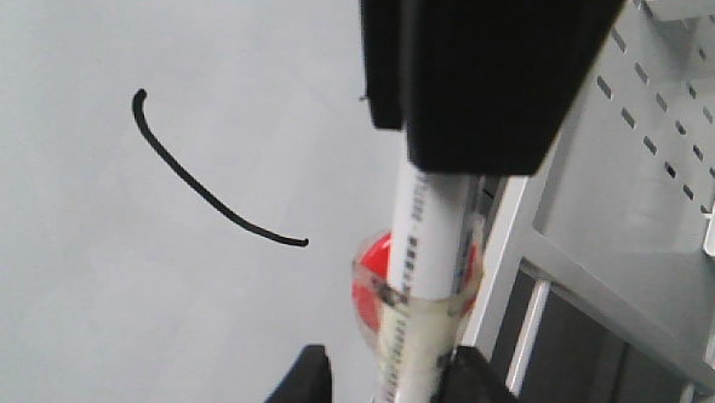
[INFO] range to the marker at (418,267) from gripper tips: 2.8 centimeters
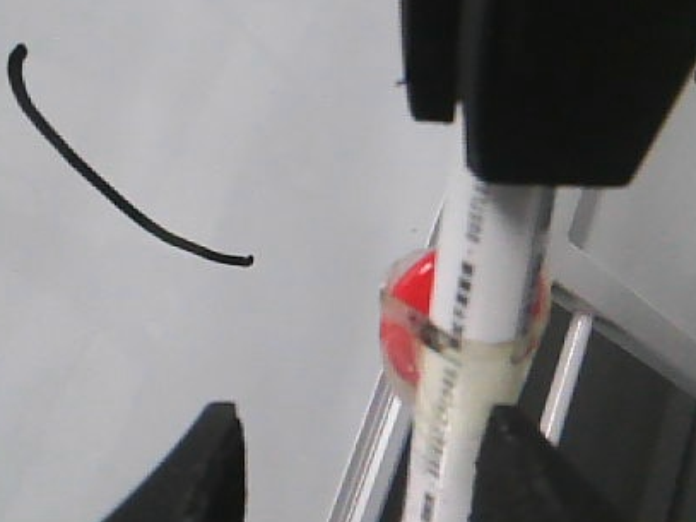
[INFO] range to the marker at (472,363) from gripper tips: 2.1 centimeters
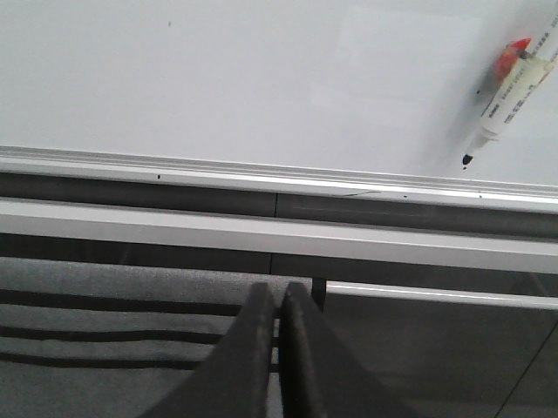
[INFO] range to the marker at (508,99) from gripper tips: 18.8 centimeters
